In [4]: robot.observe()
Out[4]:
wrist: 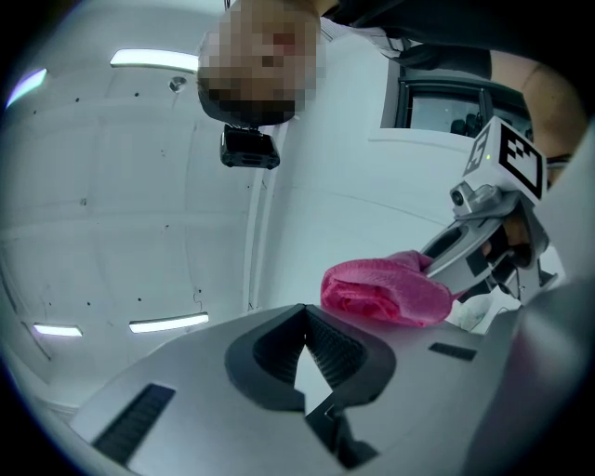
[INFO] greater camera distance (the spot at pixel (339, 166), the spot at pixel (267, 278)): The spot at pixel (267, 278).
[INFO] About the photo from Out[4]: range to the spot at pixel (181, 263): 1.74m.
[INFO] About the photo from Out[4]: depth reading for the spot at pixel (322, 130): 1.29m.
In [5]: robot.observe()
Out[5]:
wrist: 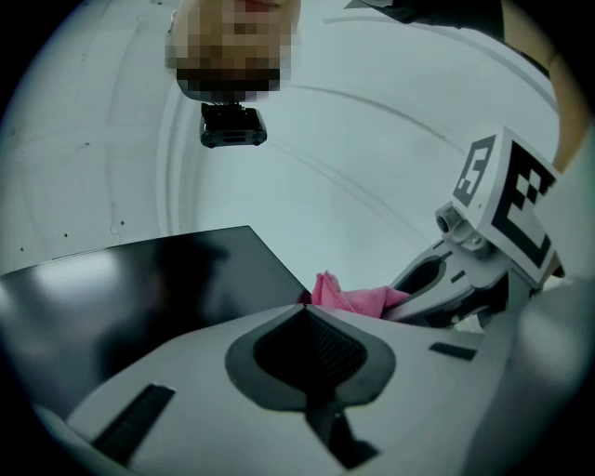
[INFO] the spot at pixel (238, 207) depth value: 0.96m.
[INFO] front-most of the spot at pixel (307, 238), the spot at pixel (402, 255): The spot at pixel (402, 255).
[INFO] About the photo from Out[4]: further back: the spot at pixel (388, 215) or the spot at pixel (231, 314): The spot at pixel (231, 314).
